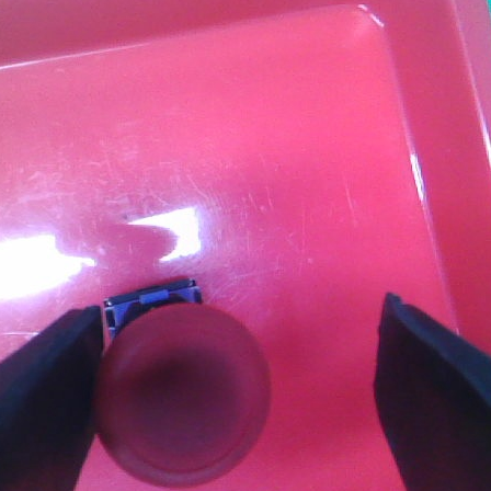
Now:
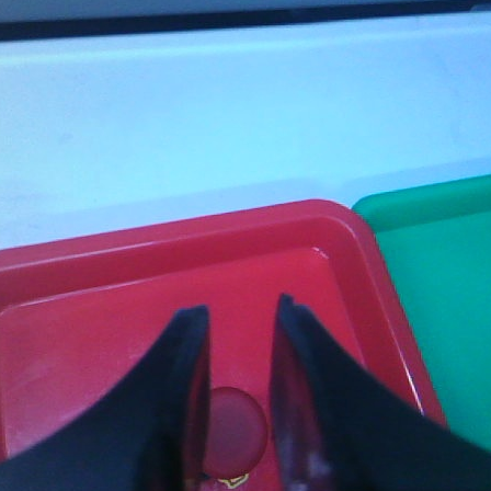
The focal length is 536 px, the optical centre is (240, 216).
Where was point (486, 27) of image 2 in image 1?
out of view
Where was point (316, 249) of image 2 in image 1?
[363, 8]
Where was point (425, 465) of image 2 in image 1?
on the gripper
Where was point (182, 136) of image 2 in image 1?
out of view
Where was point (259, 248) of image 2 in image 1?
[260, 3]
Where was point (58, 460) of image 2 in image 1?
on the gripper
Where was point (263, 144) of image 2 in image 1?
out of view
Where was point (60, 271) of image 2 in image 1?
out of view
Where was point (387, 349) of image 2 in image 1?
[478, 195]
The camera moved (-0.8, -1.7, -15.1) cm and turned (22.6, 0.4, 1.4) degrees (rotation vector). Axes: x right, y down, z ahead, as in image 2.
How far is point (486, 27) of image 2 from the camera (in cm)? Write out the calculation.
In image 1: out of view, so can't triangulate
Depth by eye ~ 50.2 cm
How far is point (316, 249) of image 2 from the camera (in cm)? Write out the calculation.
In image 1: (363, 8)
Lens distortion: small
Without the rotation = (363, 8) rotated by (-22.6, -0.4, -1.4) degrees = (349, 226)
Disparity in x = 349 - 316 = 33 px
Pixels from centre = 349 - 240 = 109 px
Depth = (focal length * move right - pixels from centre * move ahead) / disparity = (536 * (-0.8) - 109 * (-15.1)) / 33 = (-428.8 - (-1645.9)) / 33 = 1217.1 / 33 = 36.9 cm
